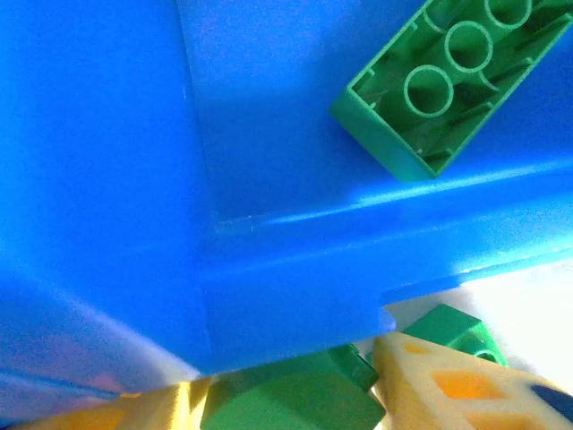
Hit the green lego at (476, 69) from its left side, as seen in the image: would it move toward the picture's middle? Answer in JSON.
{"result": "no"}
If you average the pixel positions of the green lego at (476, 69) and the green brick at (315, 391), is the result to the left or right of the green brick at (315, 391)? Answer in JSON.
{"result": "right"}
